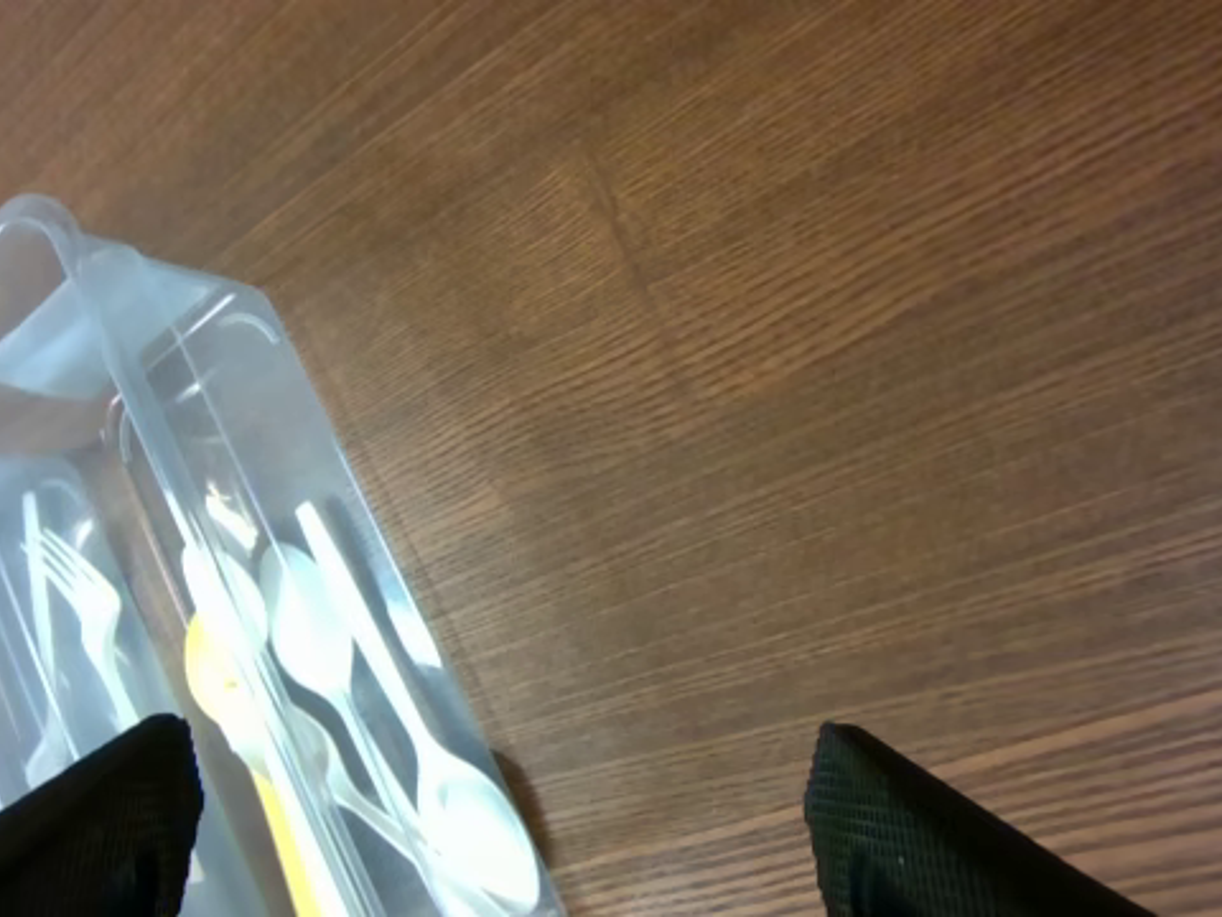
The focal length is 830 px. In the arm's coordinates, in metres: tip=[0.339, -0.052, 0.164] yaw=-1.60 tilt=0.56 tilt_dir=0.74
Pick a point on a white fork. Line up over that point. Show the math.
White fork: pixel (82, 584)
Where the gripper would land: (732, 551)
Gap right in the image ≈ -0.292 m
Gap up in the image ≈ -0.036 m
Image right, in the arm's axes = (cos(yaw), sin(yaw)) = (cos(-1.60), sin(-1.60)) = (-0.029, -1.000)
Image up, in the arm's axes = (-sin(yaw), cos(yaw)) = (1.000, -0.029)
Move = gap right × image right + gap up × image up = -0.292 × (-0.029, -1.000) + (-0.036) × (1.000, -0.029) = (-0.028, 0.293) m
Goal = tip + move = (0.339, -0.052) + (-0.028, 0.293) = (0.311, 0.241) m
Length of the move = √((-0.028)² + 0.293²) = 0.294 m
Lined up already (within 0.02 m)? 0.294 ≥ 0.02, so no
